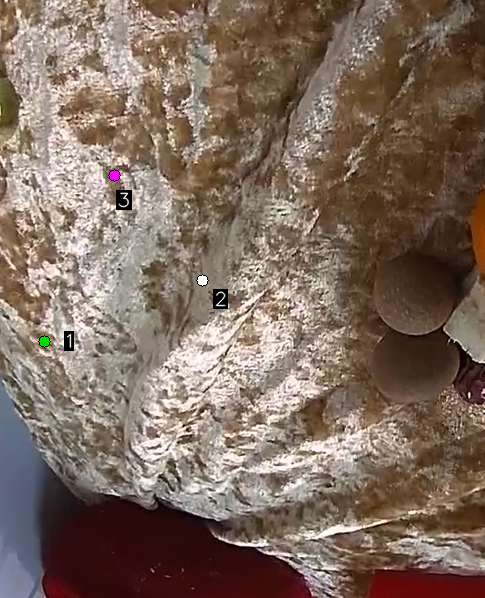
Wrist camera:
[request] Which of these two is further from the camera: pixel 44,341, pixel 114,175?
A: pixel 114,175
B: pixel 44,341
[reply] B
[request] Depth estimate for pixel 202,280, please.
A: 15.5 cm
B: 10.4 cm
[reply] A
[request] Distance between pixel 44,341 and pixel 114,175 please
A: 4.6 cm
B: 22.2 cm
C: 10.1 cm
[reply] C
